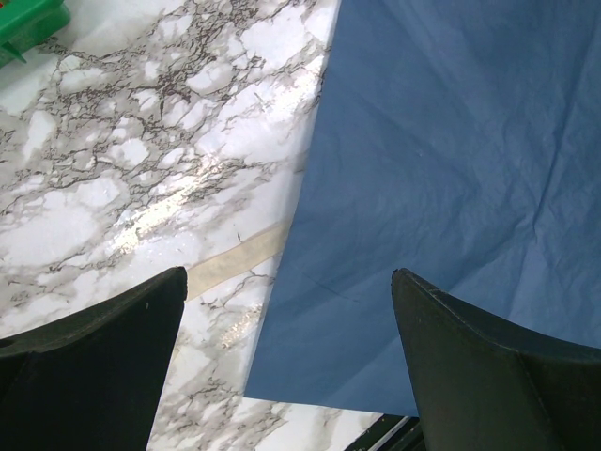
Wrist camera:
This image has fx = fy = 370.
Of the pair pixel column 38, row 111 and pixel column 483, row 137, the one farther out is pixel column 483, row 137.
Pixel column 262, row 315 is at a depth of thirty-five centimetres.
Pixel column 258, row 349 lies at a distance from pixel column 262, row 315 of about three centimetres.
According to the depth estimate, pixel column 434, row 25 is thirty-four centimetres from the camera.
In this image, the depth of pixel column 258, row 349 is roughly thirty-four centimetres.
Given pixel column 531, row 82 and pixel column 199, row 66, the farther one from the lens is pixel column 531, row 82.
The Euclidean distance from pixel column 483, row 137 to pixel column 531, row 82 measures eight centimetres.
